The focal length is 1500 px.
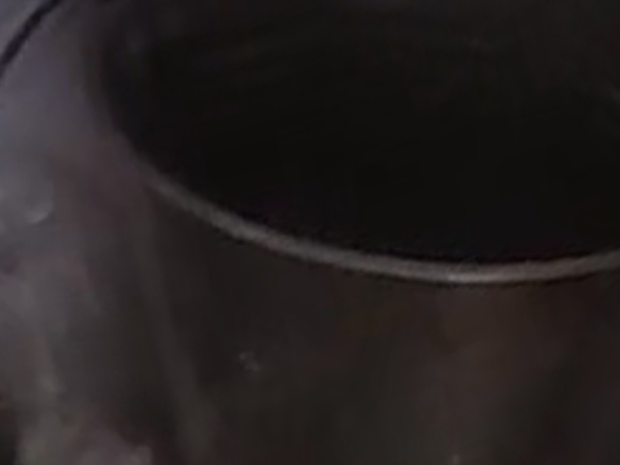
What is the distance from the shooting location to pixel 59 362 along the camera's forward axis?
0.588 metres

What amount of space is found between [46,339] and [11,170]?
0.074m

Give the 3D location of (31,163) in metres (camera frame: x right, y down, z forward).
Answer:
(-0.113, -0.028, 0.614)

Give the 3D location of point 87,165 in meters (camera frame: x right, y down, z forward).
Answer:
(-0.092, -0.028, 0.625)

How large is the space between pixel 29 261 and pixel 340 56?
0.517 ft

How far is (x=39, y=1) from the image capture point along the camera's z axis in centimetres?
56.8

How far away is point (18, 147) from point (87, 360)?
0.294 feet

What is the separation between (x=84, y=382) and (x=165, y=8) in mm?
151

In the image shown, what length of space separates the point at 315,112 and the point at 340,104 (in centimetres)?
1.2

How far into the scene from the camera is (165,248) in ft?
1.557

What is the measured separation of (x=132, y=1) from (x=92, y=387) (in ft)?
0.506

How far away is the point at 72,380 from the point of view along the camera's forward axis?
59.7 centimetres

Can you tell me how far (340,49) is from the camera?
2.119 feet

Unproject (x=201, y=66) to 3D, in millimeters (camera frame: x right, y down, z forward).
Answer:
(-44, -68, 614)

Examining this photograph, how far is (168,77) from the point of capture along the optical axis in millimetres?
589

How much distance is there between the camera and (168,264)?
48.4cm

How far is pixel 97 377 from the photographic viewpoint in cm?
59.4

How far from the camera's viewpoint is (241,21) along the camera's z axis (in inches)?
24.45
